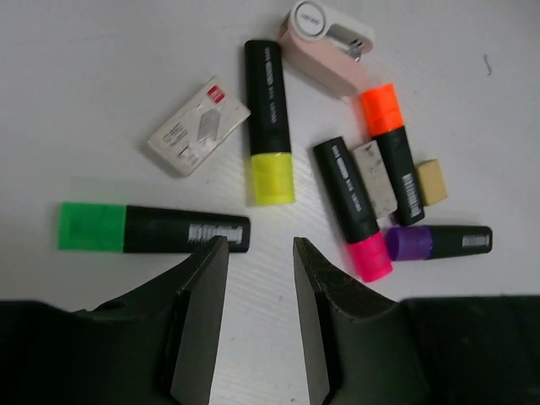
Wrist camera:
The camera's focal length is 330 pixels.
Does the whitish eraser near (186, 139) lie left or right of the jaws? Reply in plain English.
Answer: To reach the whitish eraser near (186, 139), the hand has to go left.
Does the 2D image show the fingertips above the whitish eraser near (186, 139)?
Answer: No.
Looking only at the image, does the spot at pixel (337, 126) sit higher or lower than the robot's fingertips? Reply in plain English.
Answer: In the image, the spot at pixel (337, 126) appears higher than the robot's fingertips.
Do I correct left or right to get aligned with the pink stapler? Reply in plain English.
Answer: In the photo, the pink stapler is found to the right of the gripper.
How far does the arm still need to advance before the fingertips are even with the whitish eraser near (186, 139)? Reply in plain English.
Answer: The approach-axis offset between the TCP and the whitish eraser near (186, 139) is 6.7 cm.
